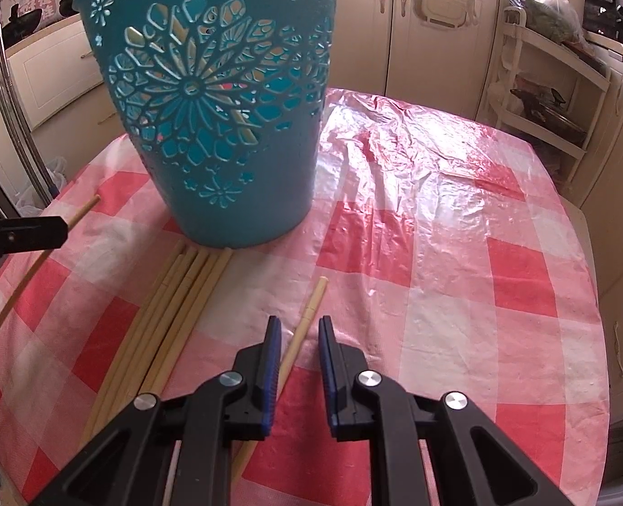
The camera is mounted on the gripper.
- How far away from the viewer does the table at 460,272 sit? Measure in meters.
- 0.149 m
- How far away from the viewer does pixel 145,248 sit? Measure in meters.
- 0.162 m
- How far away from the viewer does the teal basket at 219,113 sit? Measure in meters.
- 0.094 m
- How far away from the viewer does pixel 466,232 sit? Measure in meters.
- 0.170 m
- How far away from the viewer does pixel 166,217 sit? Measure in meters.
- 0.180 m
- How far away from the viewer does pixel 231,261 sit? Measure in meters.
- 0.155 m
